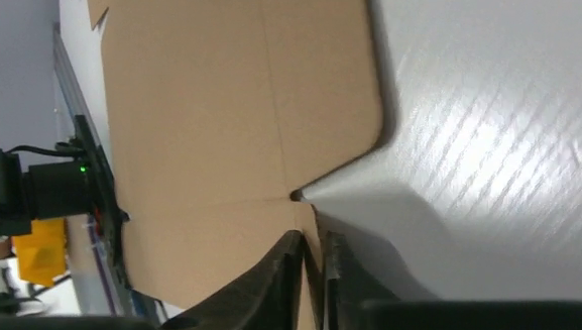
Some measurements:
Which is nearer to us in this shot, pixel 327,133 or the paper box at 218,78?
pixel 327,133
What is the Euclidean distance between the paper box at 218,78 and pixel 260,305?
about 0.155 m
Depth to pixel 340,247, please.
about 0.119 m
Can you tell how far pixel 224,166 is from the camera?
about 0.222 m
